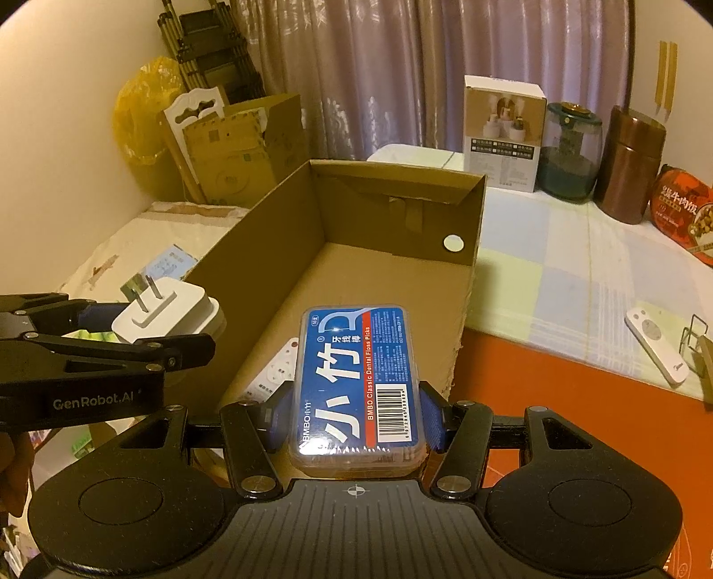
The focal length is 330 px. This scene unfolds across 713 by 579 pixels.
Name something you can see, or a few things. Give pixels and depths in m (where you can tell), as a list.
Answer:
- wire clip [693, 338]
- glass jar [568, 151]
- cardboard box [467, 267]
- white carton [503, 133]: 0.447 m
- red food tub [682, 214]
- blue label [356, 379]: 0.127 m

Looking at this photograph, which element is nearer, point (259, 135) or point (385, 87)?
point (259, 135)

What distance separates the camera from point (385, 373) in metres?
0.129

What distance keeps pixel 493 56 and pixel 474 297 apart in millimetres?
1277

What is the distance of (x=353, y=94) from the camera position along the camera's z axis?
140.2 centimetres

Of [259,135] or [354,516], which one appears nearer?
[354,516]

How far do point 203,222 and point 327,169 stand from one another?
0.924 metres

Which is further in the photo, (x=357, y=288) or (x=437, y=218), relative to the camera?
(x=357, y=288)

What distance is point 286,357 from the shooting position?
1.070 ft

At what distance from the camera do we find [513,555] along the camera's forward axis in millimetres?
37

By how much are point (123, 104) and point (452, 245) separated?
1.413m

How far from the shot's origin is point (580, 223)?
442 mm

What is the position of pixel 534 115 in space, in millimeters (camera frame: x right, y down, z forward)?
(279, -303, 405)

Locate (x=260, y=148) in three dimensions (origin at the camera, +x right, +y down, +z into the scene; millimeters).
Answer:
(-315, -529, 979)

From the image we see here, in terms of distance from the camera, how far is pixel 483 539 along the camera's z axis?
42 millimetres

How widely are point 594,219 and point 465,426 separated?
0.556 meters

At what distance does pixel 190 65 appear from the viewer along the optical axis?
112.8 centimetres

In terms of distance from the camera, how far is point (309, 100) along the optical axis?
149.4cm
